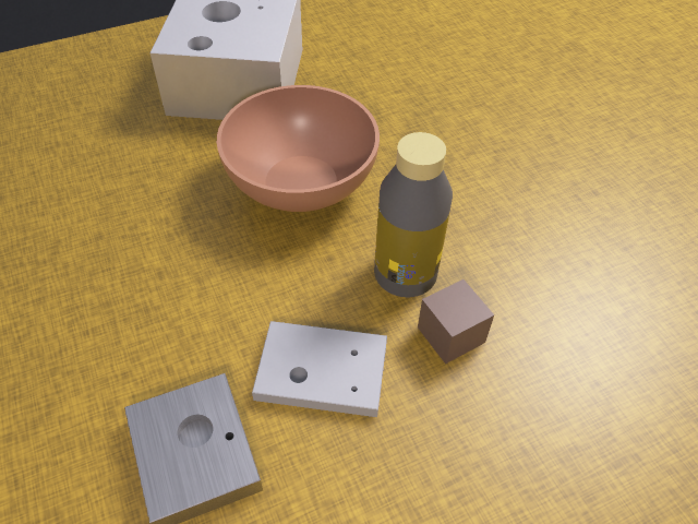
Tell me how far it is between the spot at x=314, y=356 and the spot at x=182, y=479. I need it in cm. approx. 11.3 cm
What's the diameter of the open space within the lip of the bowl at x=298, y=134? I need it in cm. approx. 12.1 cm
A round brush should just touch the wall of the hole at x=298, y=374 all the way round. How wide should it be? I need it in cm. approx. 1.2 cm
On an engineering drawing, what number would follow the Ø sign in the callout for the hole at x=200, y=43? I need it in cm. approx. 2.2 cm
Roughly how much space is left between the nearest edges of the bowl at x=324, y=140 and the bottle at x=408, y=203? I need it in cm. approx. 3.8 cm
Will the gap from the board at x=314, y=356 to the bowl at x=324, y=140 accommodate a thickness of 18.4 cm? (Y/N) N
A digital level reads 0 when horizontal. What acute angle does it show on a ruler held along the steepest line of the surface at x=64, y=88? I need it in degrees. approx. 0 degrees
